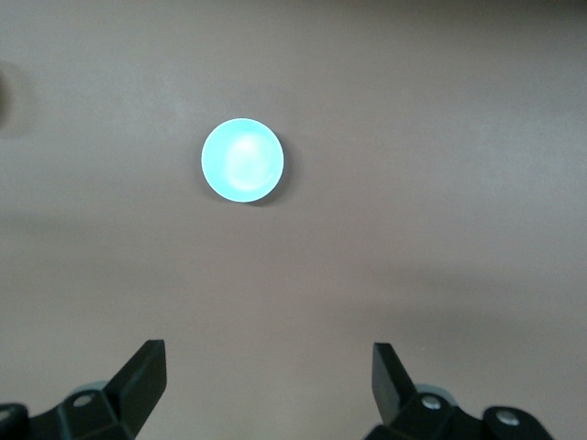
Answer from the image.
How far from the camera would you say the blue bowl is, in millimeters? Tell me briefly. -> Somewhere near 547 millimeters.
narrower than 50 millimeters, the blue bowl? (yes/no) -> No.
